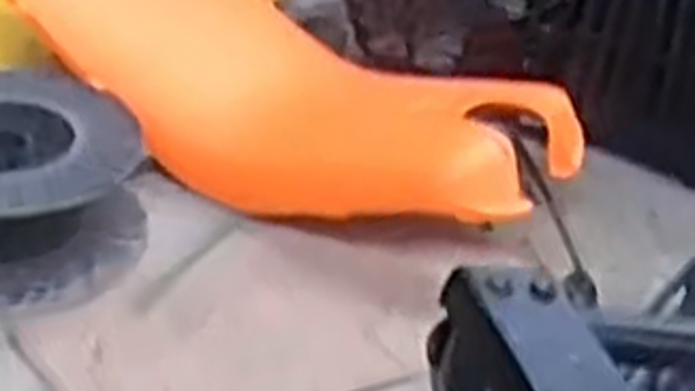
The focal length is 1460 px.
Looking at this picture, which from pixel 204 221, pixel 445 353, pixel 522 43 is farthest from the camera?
pixel 522 43

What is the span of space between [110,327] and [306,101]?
0.389 metres

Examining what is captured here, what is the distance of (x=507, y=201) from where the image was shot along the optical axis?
138.4 cm

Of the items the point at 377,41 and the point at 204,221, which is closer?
the point at 204,221

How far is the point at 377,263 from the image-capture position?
4.617ft

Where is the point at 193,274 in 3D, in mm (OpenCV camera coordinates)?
(-145, 74, 1371)

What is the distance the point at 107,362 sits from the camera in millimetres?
1276

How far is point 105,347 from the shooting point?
1288 millimetres

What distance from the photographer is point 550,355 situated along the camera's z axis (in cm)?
42.5

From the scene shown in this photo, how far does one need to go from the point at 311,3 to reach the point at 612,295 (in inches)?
25.46

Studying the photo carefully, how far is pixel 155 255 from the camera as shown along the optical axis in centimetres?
138.1

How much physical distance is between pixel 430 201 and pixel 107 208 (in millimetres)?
309

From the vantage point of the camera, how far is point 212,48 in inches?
65.33

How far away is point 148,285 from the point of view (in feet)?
4.444

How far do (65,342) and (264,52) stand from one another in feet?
1.670

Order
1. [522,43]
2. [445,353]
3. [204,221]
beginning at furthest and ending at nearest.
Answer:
[522,43], [204,221], [445,353]

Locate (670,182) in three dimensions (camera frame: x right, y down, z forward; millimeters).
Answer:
(348, -14, 1580)

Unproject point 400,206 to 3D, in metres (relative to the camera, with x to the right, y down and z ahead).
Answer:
(0.051, 0.010, 1.391)

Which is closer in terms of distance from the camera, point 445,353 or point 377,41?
point 445,353

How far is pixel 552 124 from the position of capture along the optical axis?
4.880 feet

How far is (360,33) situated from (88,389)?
0.680 m

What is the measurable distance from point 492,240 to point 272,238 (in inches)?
8.97
